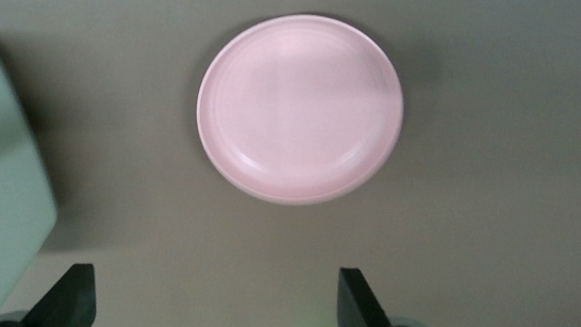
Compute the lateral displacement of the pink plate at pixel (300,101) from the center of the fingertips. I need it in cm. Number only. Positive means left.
-6.7
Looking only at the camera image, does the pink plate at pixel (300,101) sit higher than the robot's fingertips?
yes
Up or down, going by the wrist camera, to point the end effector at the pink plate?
up
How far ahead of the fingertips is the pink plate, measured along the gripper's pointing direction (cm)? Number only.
25.8
